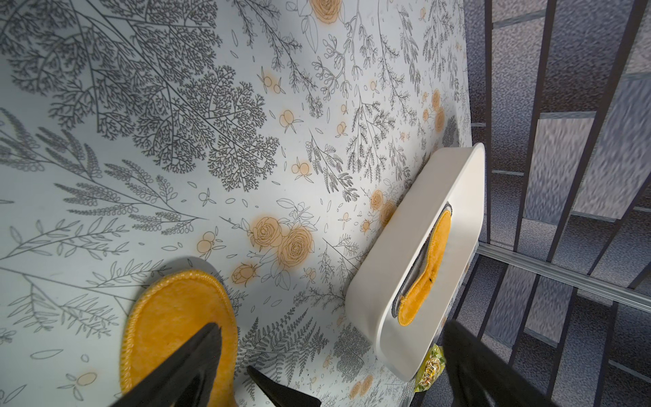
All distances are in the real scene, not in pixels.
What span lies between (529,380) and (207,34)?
3.362ft

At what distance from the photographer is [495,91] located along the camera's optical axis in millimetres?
484

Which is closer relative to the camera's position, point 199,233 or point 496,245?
point 199,233

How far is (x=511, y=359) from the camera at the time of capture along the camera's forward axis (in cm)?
70.4

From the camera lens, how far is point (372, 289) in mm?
283

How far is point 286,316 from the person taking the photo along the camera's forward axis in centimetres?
25.2

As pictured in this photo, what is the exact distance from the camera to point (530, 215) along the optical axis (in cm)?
67.6

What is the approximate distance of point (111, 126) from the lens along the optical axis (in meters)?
0.13

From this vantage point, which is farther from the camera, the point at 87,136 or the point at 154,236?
the point at 154,236

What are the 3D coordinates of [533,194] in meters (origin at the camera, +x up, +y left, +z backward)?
(0.020, -0.556, -0.621)

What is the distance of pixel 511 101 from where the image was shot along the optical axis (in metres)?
0.48

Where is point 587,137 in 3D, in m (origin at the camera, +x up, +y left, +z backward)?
(0.120, -0.514, -0.452)

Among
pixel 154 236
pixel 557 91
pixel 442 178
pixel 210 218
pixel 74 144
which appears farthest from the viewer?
pixel 557 91

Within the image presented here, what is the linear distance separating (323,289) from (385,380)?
0.37 m

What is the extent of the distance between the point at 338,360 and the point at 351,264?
0.15m

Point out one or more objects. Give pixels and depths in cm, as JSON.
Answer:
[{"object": "box", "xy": [405, 247], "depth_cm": 29.4}]

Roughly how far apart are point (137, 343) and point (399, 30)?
37.8 cm

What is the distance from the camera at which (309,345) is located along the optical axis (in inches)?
11.53
